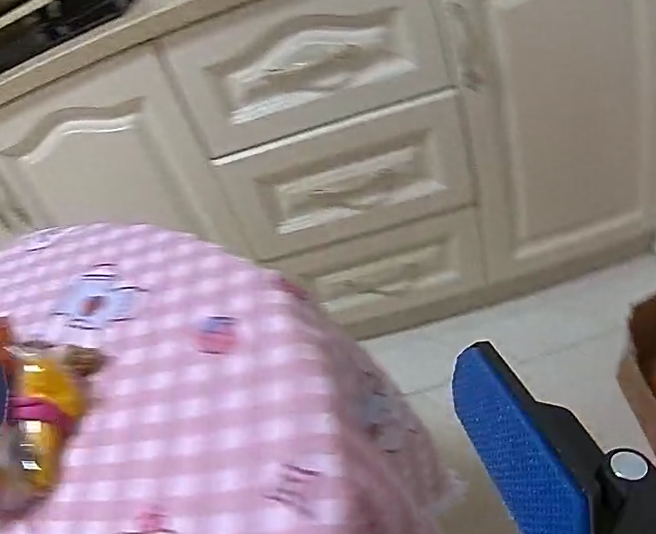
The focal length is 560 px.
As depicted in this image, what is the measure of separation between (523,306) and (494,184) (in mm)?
332

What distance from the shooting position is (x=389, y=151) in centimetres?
87.9

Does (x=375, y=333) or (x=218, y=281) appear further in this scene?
(x=375, y=333)

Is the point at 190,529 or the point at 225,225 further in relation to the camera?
the point at 225,225

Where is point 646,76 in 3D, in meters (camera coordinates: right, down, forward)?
(0.562, -0.297, 0.814)

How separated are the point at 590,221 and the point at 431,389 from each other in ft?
1.47

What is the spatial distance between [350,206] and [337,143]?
4.89 inches

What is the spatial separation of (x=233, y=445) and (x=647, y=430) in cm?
84.9

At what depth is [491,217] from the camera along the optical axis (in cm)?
98.7

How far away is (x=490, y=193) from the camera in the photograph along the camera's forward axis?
95.3 cm

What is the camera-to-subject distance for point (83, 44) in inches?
28.28

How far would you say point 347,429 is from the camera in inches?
10.67

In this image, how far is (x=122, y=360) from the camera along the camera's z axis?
33.4 cm

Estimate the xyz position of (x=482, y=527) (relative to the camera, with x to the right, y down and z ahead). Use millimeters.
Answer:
(272, 439, 852)

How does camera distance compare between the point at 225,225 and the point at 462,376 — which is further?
the point at 225,225

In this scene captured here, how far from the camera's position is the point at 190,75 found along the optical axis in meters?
0.77

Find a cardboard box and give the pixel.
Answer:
[648,360]

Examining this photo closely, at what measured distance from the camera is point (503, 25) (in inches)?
29.46
